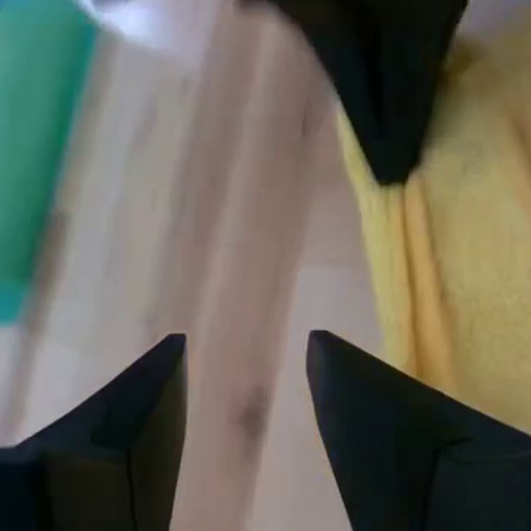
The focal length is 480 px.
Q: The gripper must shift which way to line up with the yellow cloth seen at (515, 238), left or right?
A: Right
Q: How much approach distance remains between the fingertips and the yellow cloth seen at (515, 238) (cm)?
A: 4.0 cm
